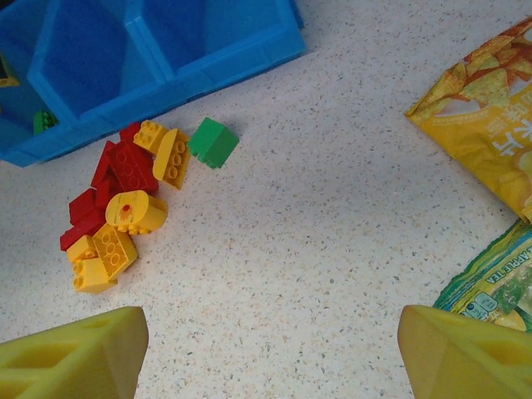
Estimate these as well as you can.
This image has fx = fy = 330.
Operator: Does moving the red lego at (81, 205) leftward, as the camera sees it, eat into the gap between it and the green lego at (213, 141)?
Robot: no
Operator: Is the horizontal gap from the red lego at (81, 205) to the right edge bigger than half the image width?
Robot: yes
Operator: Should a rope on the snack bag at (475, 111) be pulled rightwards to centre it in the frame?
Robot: no
